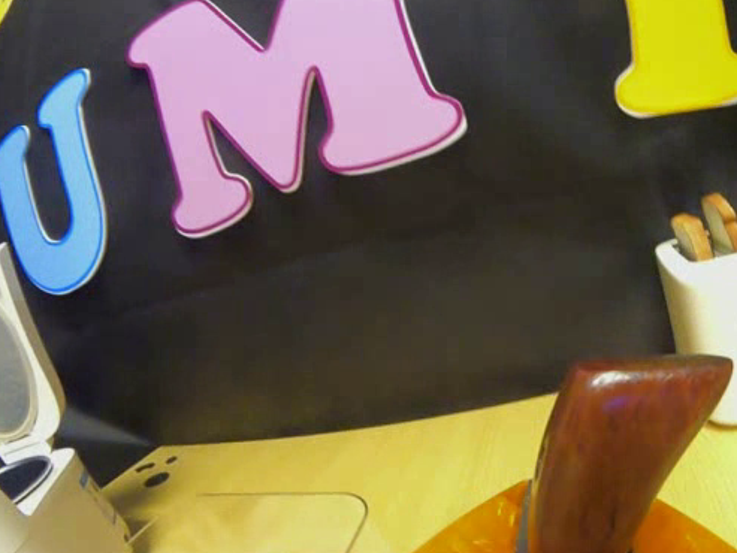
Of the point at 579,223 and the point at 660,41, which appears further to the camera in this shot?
the point at 579,223

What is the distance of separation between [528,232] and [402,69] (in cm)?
23.3

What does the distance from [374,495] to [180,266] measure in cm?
38.8

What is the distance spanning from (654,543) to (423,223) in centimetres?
44.1

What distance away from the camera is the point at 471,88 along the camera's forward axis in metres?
0.421

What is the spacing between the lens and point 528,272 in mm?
498

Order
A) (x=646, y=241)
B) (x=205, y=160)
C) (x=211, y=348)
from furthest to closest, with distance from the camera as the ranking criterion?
(x=211, y=348), (x=205, y=160), (x=646, y=241)

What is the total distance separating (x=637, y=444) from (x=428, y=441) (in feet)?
1.765

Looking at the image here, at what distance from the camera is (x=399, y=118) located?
1.482 feet

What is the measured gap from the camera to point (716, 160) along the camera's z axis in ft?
1.257

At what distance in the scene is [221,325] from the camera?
0.615m

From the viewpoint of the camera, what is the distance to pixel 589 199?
1.452 ft

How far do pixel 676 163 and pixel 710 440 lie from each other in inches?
12.61

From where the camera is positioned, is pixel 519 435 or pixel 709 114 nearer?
pixel 709 114

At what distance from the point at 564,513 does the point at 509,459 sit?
42.6 centimetres

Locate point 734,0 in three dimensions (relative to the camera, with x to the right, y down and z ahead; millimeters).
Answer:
(322, -329, 293)

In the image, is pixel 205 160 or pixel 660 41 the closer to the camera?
pixel 660 41

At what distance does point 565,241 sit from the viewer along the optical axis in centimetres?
47.1

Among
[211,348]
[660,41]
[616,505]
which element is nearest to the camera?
[616,505]

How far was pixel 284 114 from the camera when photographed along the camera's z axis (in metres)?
0.479

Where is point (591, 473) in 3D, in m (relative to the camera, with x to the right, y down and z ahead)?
(0.034, 0.038, 0.067)

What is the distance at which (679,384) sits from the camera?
0.204 feet

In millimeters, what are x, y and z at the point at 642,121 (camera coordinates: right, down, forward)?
(254, -178, 388)
